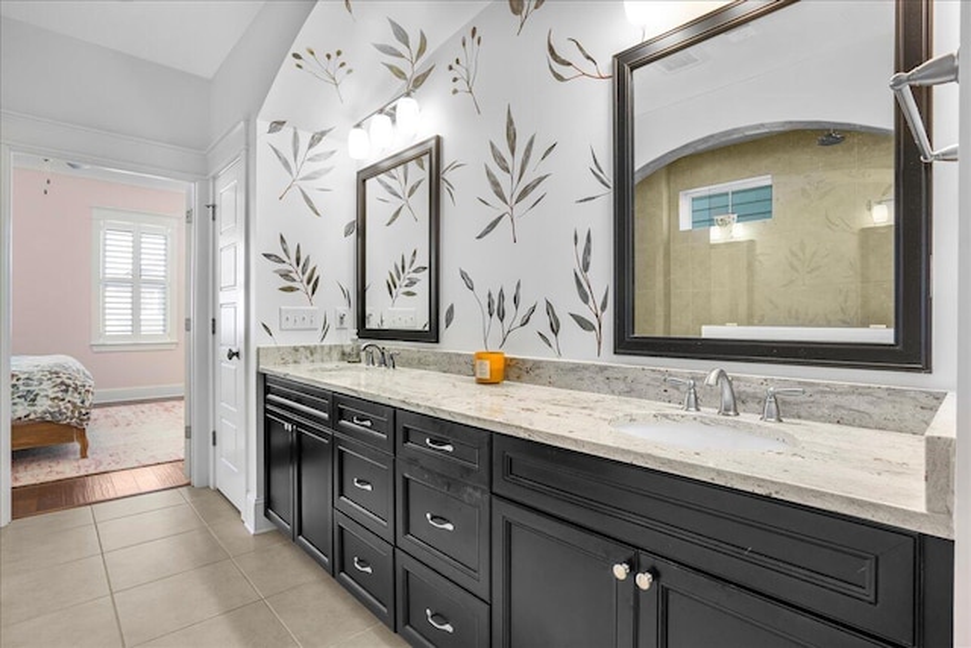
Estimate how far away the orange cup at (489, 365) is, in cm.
198.5
